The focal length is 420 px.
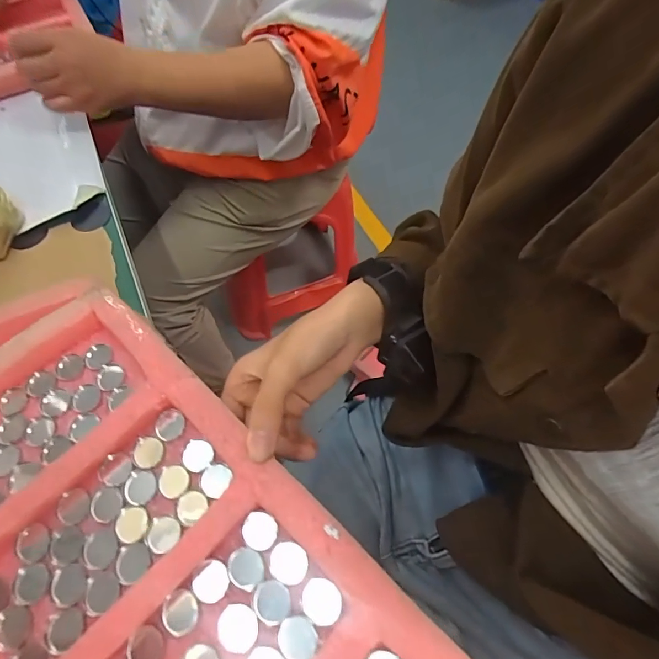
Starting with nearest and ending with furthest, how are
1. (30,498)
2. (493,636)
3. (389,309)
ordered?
(30,498) < (389,309) < (493,636)

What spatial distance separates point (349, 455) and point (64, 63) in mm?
491

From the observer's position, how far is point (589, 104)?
18.7 centimetres

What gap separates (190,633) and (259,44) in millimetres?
537

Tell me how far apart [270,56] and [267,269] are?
0.778m

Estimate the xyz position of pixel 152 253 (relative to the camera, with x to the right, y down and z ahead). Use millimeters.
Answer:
(-301, -128, 685)

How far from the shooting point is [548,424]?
24.8 centimetres

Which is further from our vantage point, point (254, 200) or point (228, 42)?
point (254, 200)

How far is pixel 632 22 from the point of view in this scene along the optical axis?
0.173 metres

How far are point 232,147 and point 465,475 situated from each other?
54.2cm

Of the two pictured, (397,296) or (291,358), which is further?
(397,296)

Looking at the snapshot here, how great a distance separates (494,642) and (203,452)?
30.0 cm

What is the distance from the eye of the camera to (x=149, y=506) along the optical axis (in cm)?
22.8

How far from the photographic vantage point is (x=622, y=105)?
0.178m

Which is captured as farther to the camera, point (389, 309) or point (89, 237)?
point (89, 237)

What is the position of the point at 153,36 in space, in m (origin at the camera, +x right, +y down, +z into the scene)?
(-0.244, -0.403, 0.556)

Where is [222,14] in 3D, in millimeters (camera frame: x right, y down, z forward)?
(-125, -364, 473)

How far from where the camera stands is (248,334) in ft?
3.809

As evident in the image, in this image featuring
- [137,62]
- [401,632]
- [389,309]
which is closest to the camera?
[401,632]

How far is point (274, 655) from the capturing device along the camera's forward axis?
0.639 feet

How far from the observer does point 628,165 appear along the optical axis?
6.89 inches

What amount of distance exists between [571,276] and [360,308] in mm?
125

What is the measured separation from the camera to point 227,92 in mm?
469
